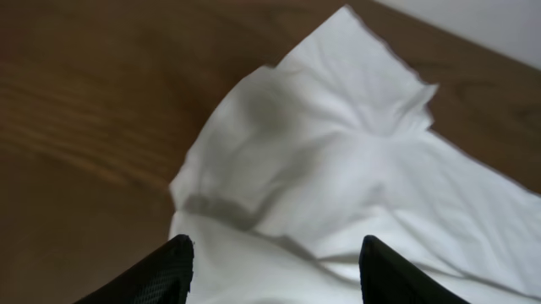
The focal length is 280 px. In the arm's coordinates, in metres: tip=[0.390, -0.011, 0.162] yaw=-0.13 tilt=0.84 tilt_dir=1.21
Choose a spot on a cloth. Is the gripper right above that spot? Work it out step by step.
Cloth: at (319, 168)
Where the gripper would land: (224, 251)
Gap right in the image ≈ 0.097 m
Gap up in the image ≈ 0.087 m
Image right, in the arm's axes = (cos(yaw), sin(yaw)) = (cos(-0.13), sin(-0.13)) = (0.992, -0.130)
Image up, in the arm's axes = (-sin(yaw), cos(yaw)) = (0.130, 0.992)
Move = gap right × image right + gap up × image up = 0.097 × (0.992, -0.130) + 0.087 × (0.130, 0.992) = (0.108, 0.074) m
Goal = tip + move = (0.390, -0.011) + (0.108, 0.074) = (0.498, 0.063) m
Distance to move = √(0.108² + 0.074²) = 0.131 m
Lined up (within 0.02 m)? 0.131 ≥ 0.02, so no
